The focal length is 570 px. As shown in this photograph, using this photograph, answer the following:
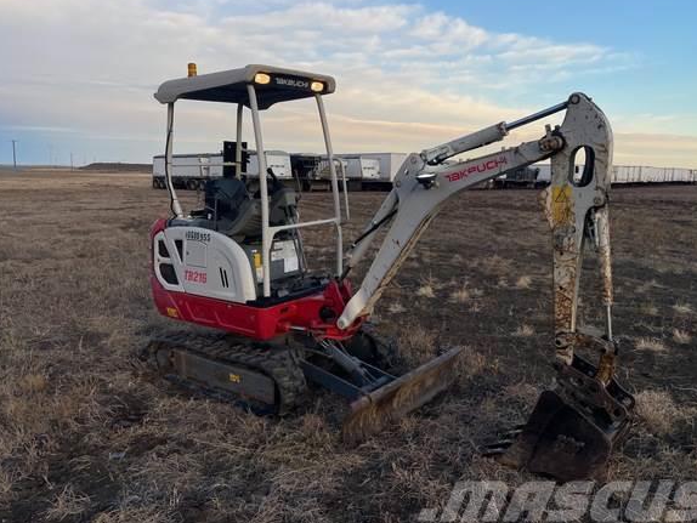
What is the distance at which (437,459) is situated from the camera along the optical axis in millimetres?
4735

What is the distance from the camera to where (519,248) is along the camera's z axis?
55.3 ft

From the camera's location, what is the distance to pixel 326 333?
19.2ft

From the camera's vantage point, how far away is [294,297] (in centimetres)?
586

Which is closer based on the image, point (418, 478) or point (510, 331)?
point (418, 478)

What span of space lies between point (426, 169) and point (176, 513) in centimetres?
336

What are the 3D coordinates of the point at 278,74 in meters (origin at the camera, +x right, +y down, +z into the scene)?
(-0.68, -1.82, 5.55)

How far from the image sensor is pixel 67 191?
1800 inches

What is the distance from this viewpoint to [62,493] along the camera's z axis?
14.3ft

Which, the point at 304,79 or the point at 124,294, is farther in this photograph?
the point at 124,294

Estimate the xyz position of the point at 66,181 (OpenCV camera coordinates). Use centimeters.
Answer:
(-3303, -939, 6750)

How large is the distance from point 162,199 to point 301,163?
3337 cm

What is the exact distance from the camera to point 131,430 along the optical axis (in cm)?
534

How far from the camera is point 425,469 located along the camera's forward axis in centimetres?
454

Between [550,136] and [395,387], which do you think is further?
[395,387]

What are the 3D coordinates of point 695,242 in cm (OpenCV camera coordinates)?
(1153, -65, 1870)

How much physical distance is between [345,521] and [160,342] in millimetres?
3495

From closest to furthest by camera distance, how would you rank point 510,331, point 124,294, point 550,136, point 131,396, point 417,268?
point 550,136 < point 131,396 < point 510,331 < point 124,294 < point 417,268

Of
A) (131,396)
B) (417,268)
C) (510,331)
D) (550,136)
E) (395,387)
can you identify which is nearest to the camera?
(550,136)

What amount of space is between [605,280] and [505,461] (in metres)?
1.63

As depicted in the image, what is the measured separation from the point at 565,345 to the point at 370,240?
2097 mm

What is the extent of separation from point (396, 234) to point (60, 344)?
5.16m

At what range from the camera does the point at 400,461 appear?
466 cm
